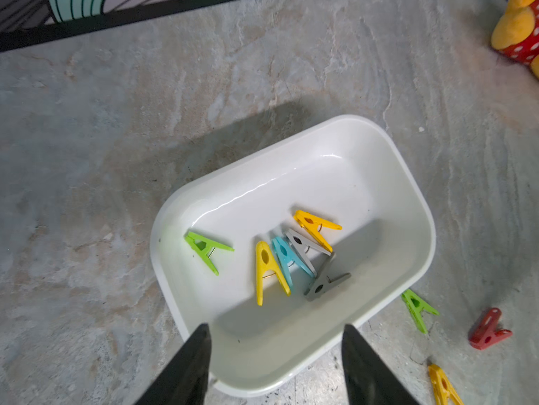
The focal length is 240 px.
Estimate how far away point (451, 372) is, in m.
0.276
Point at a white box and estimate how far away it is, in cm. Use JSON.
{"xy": [308, 179], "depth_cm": 28.5}
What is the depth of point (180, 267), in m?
0.219
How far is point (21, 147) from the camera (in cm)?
23.6
